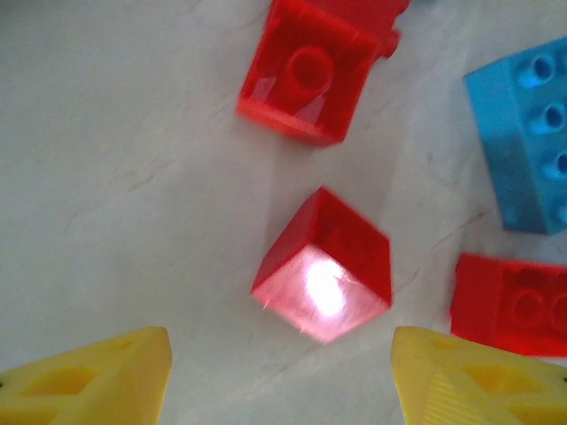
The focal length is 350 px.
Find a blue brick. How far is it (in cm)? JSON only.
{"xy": [518, 93], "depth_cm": 11.3}
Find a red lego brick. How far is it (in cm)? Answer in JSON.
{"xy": [323, 278], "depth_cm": 9.6}
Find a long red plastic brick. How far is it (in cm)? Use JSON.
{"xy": [320, 48], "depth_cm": 10.0}
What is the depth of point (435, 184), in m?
0.13
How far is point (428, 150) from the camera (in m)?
0.13
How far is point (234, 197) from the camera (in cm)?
11.7
